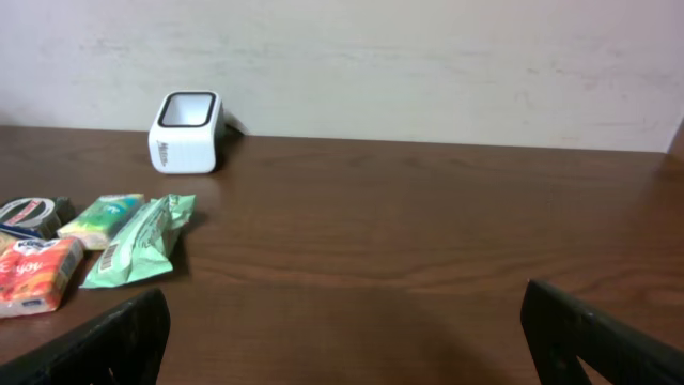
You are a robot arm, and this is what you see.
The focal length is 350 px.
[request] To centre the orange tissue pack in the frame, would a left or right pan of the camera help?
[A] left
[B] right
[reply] A
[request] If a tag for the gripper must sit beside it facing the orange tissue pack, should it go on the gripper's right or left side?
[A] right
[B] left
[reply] B
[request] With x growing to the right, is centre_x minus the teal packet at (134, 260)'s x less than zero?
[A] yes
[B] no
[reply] B
